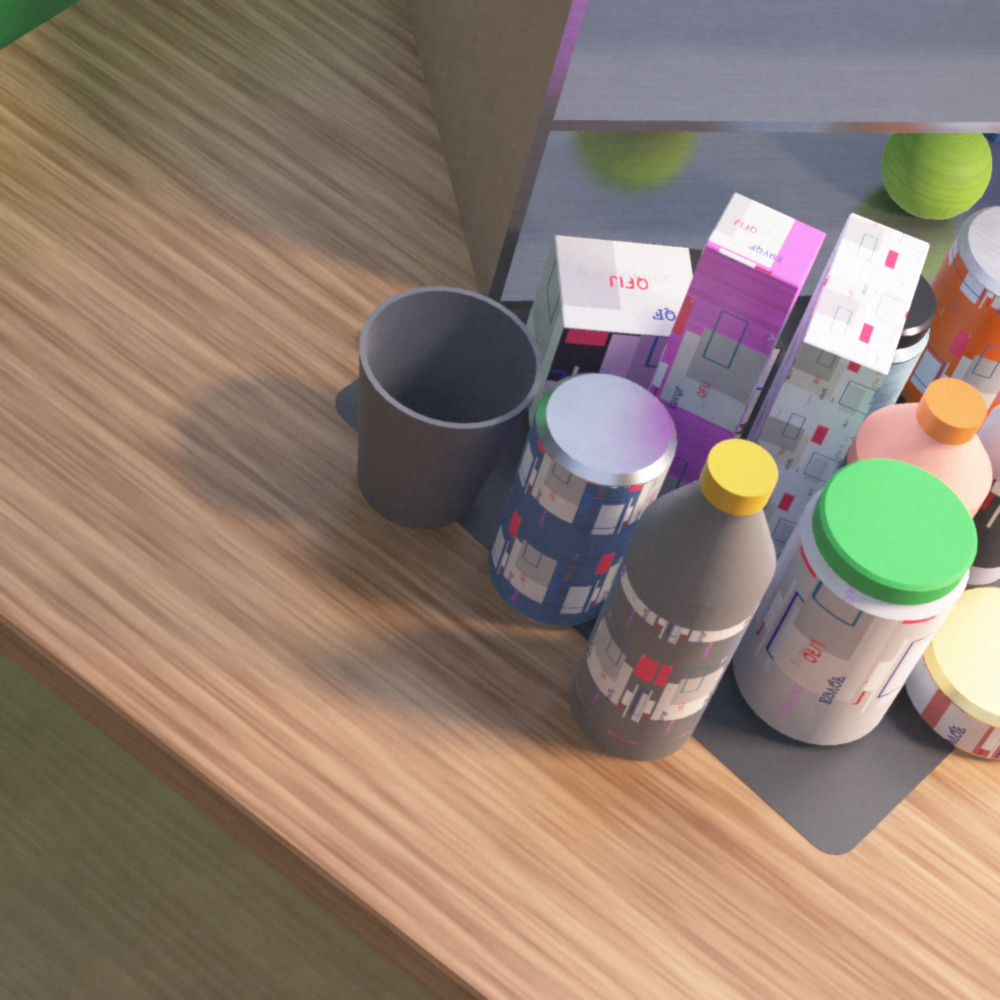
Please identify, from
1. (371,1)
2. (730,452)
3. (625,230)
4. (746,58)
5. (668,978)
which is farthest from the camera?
(371,1)

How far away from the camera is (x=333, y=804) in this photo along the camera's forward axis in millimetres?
973

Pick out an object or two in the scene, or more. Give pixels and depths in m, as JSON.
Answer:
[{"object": "box", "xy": [729, 328], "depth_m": 0.980}, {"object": "jar", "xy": [855, 600], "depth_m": 0.953}]

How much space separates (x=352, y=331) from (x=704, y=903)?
0.362m

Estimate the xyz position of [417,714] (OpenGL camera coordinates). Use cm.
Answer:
(-3.9, -10.0, -101.1)

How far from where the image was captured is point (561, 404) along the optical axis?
0.980 meters

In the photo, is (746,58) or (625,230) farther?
(625,230)

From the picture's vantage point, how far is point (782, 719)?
103.0cm

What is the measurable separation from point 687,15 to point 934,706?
15.06 inches

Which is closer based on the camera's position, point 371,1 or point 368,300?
point 368,300

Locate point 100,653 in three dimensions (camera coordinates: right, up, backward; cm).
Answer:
(-18.4, -7.1, -99.7)

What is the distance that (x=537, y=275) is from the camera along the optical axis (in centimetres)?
118.7

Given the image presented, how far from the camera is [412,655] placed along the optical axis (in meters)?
1.030

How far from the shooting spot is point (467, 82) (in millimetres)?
1186

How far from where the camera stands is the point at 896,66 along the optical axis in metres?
1.144

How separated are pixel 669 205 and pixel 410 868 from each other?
45.7 cm

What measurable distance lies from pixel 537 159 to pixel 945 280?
0.228 metres

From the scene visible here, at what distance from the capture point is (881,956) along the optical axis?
3.221ft
